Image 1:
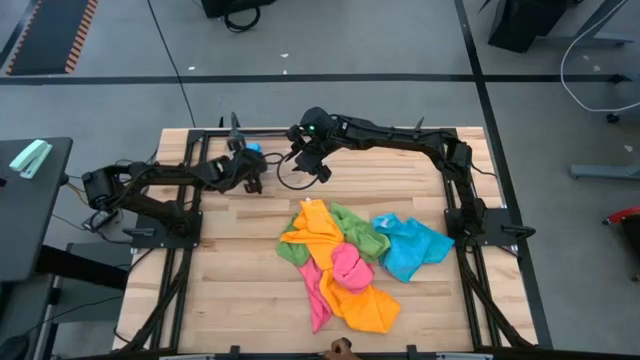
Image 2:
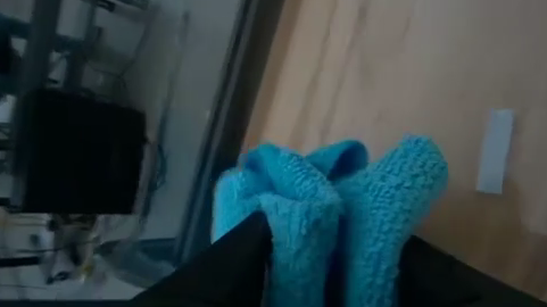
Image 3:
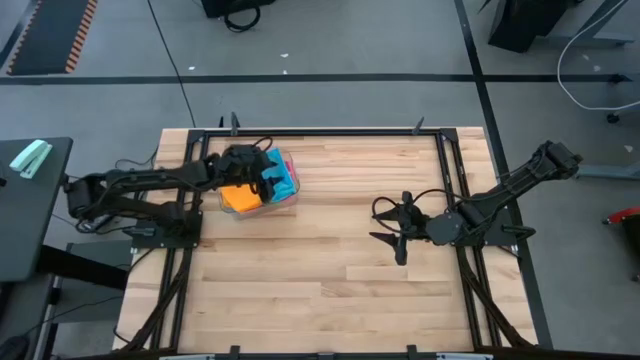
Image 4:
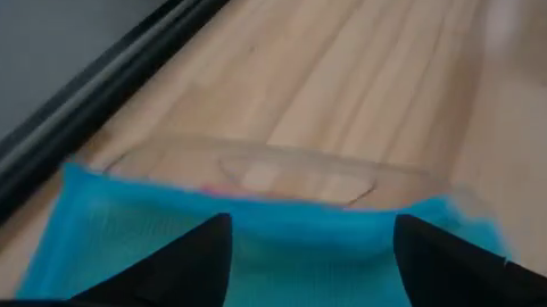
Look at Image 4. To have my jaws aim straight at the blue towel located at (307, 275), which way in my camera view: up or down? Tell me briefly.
Move the hand down.

